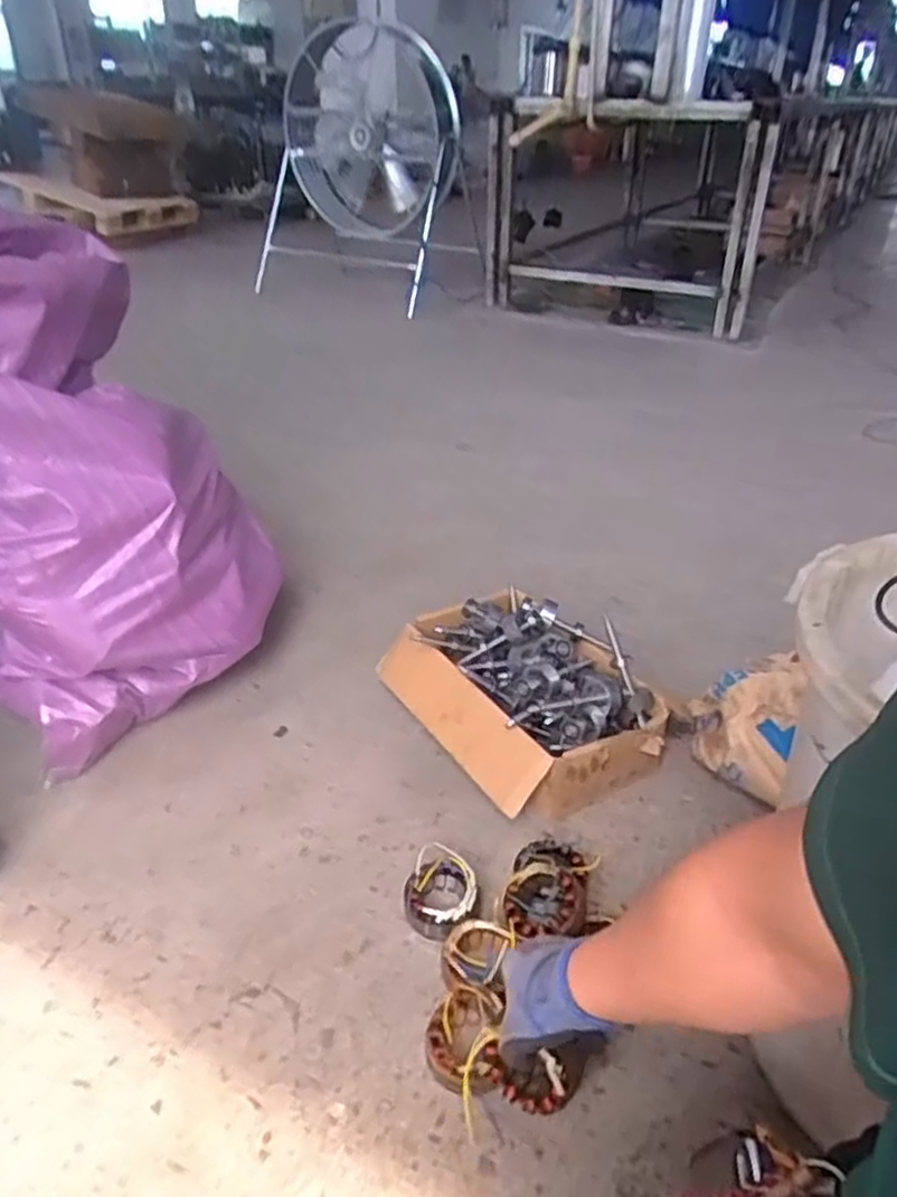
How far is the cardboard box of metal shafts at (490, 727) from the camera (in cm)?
116.3
